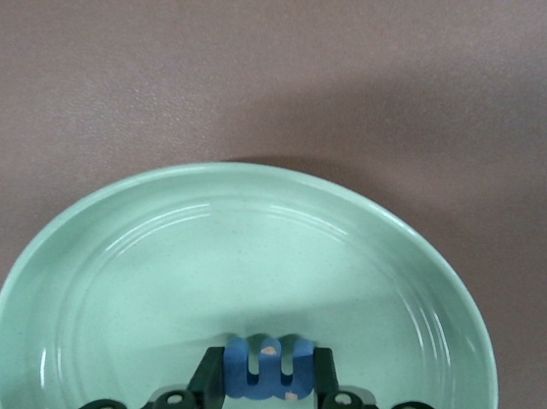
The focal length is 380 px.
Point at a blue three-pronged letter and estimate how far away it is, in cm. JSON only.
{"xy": [267, 368], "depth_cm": 15.1}
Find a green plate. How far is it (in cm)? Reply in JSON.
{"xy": [122, 255], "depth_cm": 15.4}
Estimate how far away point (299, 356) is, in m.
0.152
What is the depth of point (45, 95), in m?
0.143
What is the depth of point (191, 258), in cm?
15.5
